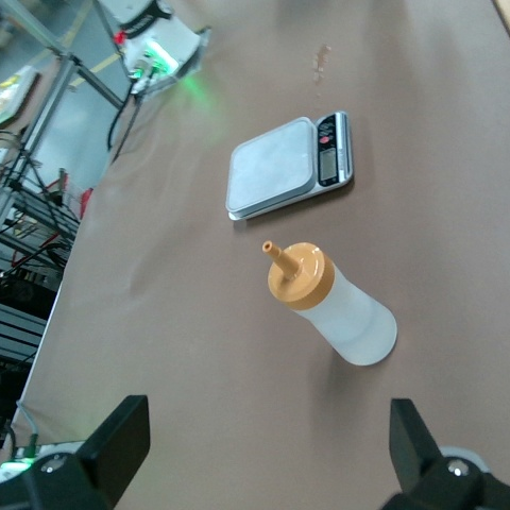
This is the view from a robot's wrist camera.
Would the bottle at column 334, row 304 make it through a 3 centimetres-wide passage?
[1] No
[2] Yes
[1] No
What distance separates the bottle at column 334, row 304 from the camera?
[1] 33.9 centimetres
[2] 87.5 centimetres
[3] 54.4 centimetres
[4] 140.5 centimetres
[1] 33.9 centimetres
